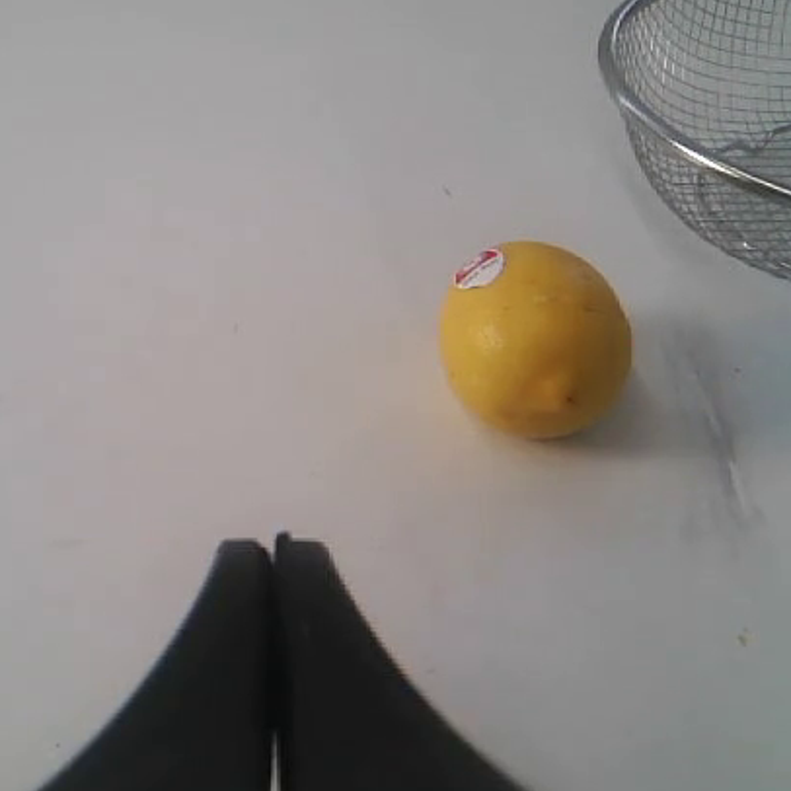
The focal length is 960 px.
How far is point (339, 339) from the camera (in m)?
0.335
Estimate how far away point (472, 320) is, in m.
0.279
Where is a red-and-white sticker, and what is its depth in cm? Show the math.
Position in the image: (484, 269)
Edge pixels: (460, 287), (503, 253)
Size in pixels = sqrt((503 - 460)**2 + (287 - 253)**2) = 55 px
Physical size ~ 1.6 cm
Depth = focal length * physical size / size in pixels = 960 * 1.6 / 55 = 27.9 cm
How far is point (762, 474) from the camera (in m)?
0.288
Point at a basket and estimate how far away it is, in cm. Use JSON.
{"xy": [743, 67], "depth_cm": 42.3}
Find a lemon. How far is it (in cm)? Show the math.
Position in the image: (536, 339)
Edge pixels: (535, 242), (535, 437)
Size in pixels = 437 - 242 = 195 px
Physical size ~ 5.8 cm
Depth = focal length * physical size / size in pixels = 960 * 5.8 / 195 = 28.6 cm
